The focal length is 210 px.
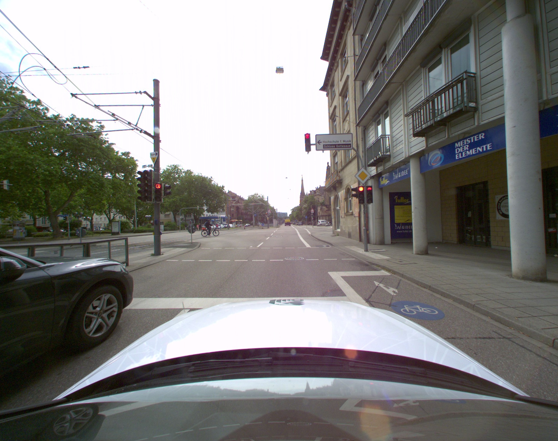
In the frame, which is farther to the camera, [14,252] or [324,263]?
[324,263]

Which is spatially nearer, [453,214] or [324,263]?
[324,263]

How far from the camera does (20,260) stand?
73.7 inches

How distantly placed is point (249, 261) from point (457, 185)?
11.2 metres

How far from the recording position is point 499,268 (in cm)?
547

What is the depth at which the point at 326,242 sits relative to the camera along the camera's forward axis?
49.0 ft

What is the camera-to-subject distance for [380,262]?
702 cm

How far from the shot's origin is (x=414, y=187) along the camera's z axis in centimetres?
836

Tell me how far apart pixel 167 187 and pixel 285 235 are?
604 inches

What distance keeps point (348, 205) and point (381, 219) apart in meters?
4.82

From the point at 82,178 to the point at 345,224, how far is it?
3291cm

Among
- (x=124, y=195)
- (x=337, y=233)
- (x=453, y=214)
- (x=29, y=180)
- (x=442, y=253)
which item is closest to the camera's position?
(x=442, y=253)

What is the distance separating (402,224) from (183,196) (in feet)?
218

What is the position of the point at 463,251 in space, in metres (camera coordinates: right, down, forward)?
(7.37, 1.23, 8.30)

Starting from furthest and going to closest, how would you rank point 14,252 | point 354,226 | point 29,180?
point 29,180 > point 354,226 > point 14,252

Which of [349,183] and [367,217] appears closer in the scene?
[367,217]

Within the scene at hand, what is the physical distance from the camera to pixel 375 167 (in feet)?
37.3

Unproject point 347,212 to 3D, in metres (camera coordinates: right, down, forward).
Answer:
(5.21, -0.58, 16.04)

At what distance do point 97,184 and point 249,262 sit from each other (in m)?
32.4

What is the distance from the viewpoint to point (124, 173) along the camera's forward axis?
36.9m

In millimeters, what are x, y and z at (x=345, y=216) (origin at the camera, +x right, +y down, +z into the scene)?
(5289, -312, 16622)

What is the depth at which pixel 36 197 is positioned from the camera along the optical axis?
35.0m

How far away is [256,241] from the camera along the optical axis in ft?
53.6
